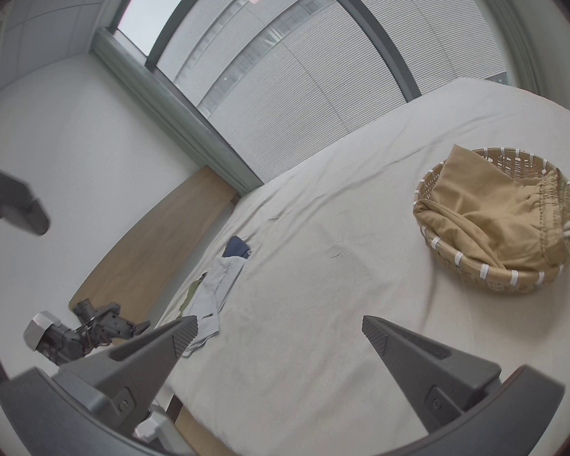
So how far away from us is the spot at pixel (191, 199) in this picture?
~1272 millimeters
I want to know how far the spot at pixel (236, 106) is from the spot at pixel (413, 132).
~1251 millimeters
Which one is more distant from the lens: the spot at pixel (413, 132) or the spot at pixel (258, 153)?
The spot at pixel (258, 153)
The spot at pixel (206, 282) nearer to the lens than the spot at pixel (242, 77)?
Yes
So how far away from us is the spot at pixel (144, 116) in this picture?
~1178 millimeters
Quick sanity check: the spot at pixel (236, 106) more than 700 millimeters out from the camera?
Yes
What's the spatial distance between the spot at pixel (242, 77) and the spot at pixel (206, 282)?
~1404 millimeters
